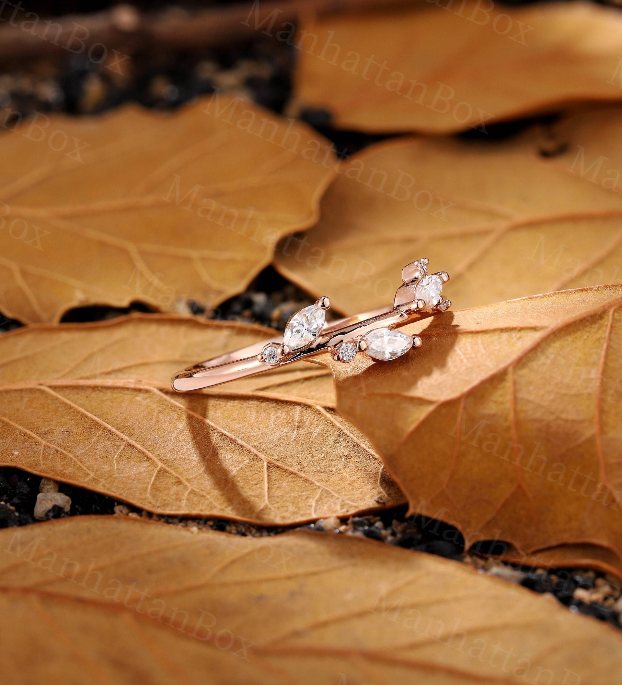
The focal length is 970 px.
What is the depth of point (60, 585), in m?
0.061
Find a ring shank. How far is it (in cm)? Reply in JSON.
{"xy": [250, 360], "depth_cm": 7.3}
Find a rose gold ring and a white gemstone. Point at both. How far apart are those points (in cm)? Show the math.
Rose gold ring: pixel (330, 335), depth: about 7.3 cm
White gemstone: pixel (387, 344), depth: about 6.8 cm
Offset in the image plane: about 0.4 cm
Depth offset = 7.3 - 6.8 = 0.5 cm
Distance = sqrt(offset in the image plane^2 + depth offset^2) = sqrt(0.4^2 + 0.5^2) = 0.6 cm
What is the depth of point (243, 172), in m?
0.087
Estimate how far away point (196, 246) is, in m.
0.082
